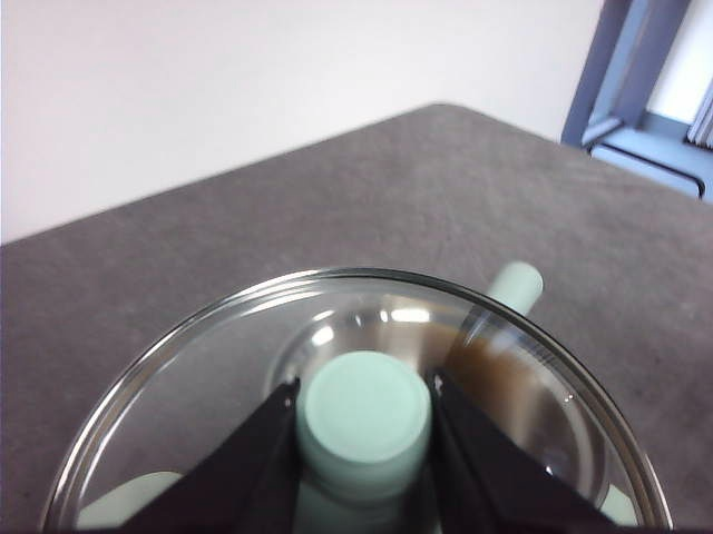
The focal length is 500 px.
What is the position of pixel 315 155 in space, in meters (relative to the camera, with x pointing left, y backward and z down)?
(0.070, -0.724, -0.161)

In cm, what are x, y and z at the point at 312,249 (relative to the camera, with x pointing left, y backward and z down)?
(5.7, -54.9, -1.9)

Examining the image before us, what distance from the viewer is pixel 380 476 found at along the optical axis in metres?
0.100

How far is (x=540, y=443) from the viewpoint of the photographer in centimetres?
16.2

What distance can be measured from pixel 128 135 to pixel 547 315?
48.1cm

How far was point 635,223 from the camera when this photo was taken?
0.647 meters

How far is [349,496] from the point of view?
10.3 centimetres

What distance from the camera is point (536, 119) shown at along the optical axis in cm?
125.5

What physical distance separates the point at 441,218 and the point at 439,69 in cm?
39.6

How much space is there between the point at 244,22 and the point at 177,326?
52.1 centimetres

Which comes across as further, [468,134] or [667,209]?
[468,134]

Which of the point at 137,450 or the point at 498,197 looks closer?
the point at 137,450

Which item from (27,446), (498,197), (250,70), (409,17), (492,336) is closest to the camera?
(492,336)

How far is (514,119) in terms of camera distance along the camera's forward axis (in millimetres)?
1176

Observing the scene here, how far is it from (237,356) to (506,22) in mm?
979

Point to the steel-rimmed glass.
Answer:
(202, 368)

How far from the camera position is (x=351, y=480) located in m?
0.100

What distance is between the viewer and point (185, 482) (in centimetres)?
7.7
